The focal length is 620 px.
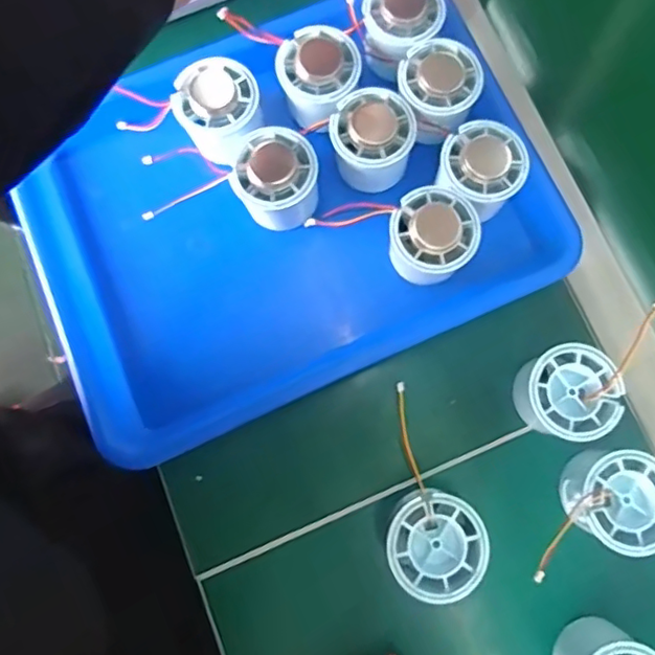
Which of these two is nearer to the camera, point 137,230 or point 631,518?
point 631,518

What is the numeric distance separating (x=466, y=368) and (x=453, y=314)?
1.93 inches

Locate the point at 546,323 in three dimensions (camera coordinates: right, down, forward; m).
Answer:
(0.153, -0.003, 0.423)

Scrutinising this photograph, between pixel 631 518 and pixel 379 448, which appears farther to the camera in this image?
pixel 379 448

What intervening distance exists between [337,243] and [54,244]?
0.649 feet

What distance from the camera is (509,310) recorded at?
1.421 ft

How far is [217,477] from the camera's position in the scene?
0.413 meters

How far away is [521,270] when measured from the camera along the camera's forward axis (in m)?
0.401

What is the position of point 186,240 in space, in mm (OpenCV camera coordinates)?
(-100, -64, 441)

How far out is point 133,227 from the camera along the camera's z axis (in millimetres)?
442

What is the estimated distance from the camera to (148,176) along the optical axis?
1.453 ft

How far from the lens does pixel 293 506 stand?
412 mm

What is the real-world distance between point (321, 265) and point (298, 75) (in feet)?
0.425

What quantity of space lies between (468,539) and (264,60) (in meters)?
0.344

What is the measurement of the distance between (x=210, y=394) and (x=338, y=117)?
200mm

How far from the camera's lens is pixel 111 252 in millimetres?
441

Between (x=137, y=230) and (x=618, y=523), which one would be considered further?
(x=137, y=230)

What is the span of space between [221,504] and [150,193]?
220 millimetres

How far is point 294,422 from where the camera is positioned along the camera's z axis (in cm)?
42.3

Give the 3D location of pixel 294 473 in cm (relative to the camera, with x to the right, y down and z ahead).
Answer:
(-2.1, 9.3, 41.6)

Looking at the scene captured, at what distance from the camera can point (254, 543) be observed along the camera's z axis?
40.7 centimetres
